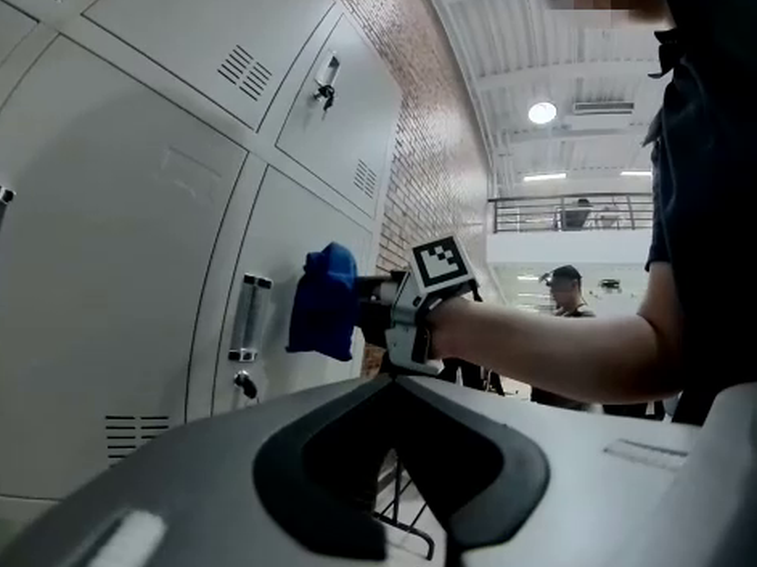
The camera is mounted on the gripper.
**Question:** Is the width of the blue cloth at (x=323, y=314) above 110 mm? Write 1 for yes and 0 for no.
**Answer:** 0

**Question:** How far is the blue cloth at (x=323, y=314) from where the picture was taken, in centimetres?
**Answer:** Approximately 30.2 cm.

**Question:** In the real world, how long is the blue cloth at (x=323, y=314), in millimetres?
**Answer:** Approximately 144 mm.

